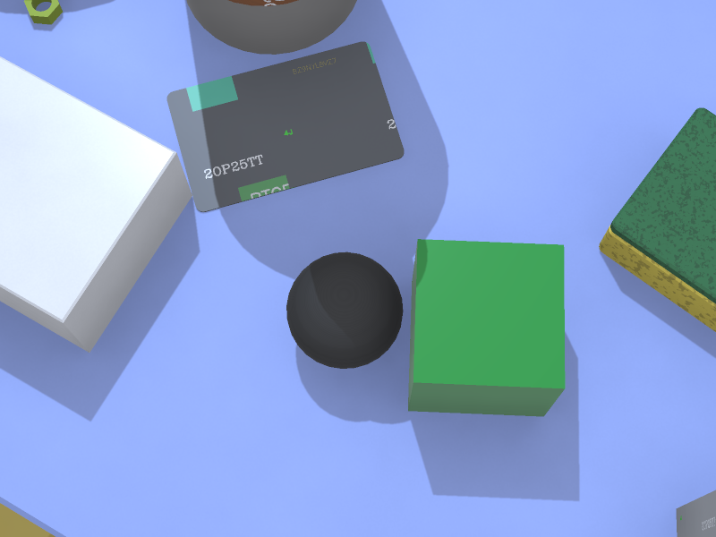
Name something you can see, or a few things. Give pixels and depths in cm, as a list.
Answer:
- cube (487, 328): 42.5 cm
- nut (46, 14): 51.1 cm

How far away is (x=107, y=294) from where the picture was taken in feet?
1.510

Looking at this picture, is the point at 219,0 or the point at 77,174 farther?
the point at 219,0

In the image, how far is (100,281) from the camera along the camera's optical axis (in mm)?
446

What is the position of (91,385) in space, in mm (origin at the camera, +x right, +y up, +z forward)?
(-101, -44, 472)

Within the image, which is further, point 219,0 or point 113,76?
point 113,76

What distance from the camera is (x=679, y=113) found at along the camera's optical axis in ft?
1.655

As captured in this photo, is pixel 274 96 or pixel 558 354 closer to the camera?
pixel 558 354

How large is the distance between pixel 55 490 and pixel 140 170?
122 millimetres

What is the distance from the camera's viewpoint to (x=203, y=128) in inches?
19.76

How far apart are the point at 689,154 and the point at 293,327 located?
0.530ft

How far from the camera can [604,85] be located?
0.508 meters

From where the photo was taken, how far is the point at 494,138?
1.645ft

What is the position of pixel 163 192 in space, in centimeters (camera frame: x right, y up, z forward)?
(-7.2, 2.8, 46.0)

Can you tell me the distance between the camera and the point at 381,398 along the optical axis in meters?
0.470

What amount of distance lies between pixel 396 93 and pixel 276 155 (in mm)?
56

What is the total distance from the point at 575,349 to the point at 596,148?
8.4cm

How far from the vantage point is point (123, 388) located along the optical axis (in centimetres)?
47.1
